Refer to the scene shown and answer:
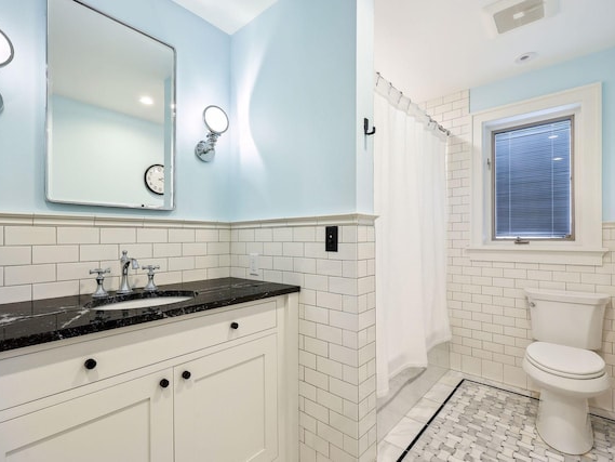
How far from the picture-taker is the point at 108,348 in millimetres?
909

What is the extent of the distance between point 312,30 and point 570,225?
2215 millimetres

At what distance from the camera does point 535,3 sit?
159 centimetres

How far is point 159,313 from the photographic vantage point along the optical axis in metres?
0.99

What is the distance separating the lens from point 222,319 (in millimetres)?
1207

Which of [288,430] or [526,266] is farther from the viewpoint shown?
[526,266]

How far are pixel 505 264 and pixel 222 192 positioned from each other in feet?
7.15

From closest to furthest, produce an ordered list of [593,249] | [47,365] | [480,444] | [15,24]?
[47,365], [15,24], [480,444], [593,249]

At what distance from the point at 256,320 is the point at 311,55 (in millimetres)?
1289

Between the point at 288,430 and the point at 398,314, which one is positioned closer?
the point at 288,430

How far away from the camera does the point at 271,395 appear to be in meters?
1.38

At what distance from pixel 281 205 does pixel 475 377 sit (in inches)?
85.5

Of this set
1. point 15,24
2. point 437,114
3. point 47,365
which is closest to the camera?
point 47,365

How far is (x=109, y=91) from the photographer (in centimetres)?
146

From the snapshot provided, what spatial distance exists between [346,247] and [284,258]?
39 centimetres

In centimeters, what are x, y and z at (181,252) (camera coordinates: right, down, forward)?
(-70, 12, 166)

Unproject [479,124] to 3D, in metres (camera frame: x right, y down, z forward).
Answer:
(1.40, -0.86, 2.47)

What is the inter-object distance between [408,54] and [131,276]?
2.18 meters

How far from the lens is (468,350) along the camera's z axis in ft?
8.27

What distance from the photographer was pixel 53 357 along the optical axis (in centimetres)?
81

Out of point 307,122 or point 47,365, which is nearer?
point 47,365

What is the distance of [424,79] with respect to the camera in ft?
7.82

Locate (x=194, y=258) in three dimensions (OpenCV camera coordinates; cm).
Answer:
(-65, 15, 172)
